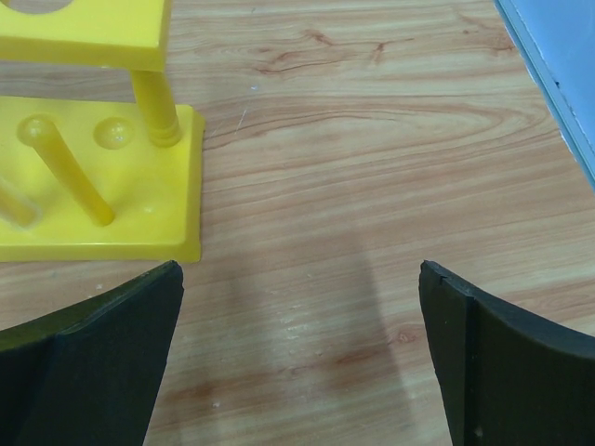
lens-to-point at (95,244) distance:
6.7 inches.
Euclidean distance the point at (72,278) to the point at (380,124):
6.8 inches.
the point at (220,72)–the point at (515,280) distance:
7.7 inches.
